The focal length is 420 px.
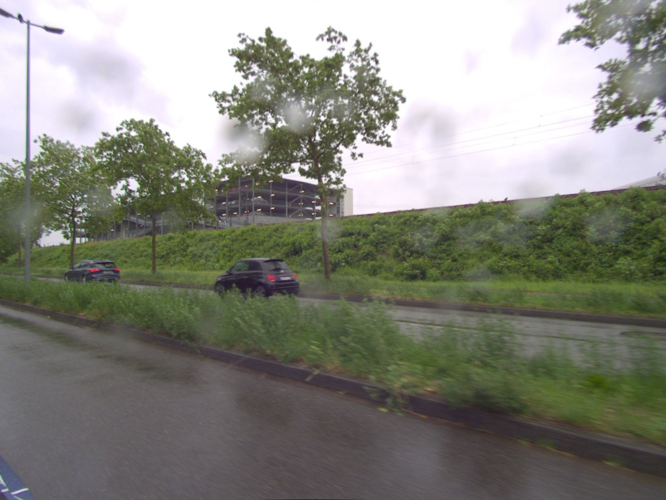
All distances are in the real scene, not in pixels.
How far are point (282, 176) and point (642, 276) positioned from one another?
58.0ft

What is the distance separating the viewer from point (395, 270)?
2804 centimetres

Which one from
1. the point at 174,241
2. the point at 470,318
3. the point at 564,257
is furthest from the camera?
the point at 174,241

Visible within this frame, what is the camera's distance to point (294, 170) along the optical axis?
21.4m

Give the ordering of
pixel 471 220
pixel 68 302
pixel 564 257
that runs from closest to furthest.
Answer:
pixel 68 302, pixel 564 257, pixel 471 220

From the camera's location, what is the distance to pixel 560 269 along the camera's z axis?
23.3 meters

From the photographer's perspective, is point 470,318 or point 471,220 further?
point 471,220

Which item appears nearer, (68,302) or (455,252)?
(68,302)

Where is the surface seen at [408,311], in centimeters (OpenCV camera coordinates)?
(235, 185, 1300)

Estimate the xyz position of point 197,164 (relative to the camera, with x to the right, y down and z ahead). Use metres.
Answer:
(-9.03, -5.52, 27.16)

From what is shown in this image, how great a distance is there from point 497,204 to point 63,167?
36.7m

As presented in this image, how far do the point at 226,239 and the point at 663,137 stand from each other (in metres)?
43.1

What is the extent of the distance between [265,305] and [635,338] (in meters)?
8.68

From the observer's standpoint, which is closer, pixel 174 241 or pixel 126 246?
pixel 174 241

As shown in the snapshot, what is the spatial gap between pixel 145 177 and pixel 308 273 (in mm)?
16924

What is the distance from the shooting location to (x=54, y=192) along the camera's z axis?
3641 cm

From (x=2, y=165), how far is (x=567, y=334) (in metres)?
57.3

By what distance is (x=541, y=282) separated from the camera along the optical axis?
70.8 ft

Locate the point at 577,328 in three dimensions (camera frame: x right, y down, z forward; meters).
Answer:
(6.08, 1.89, 10.62)

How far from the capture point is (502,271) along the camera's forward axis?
24.2 meters

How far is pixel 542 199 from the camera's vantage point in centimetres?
2981

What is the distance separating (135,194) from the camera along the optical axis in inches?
1124

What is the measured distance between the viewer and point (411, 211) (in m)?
38.2
